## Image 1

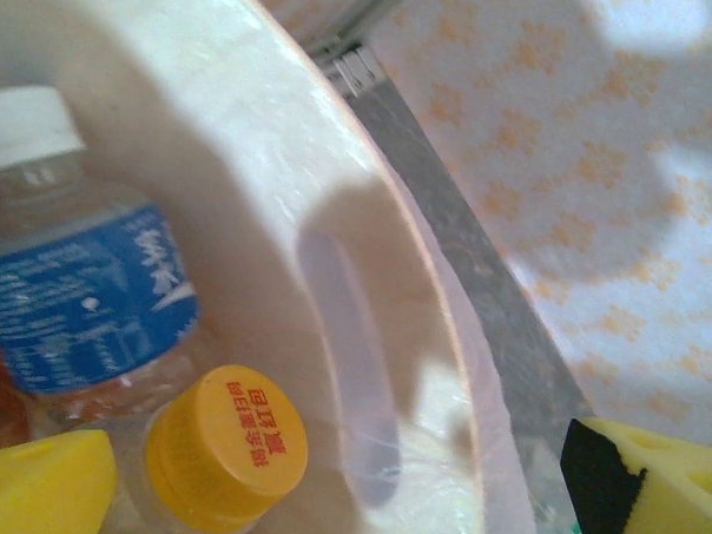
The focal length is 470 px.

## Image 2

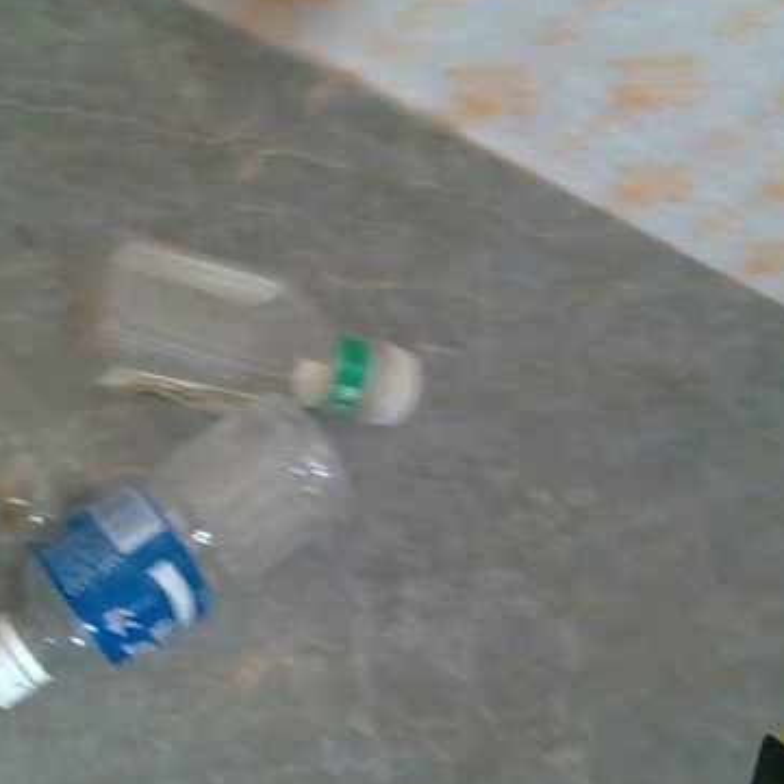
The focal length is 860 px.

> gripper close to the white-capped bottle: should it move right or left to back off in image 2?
right
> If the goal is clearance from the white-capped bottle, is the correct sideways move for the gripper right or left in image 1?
right
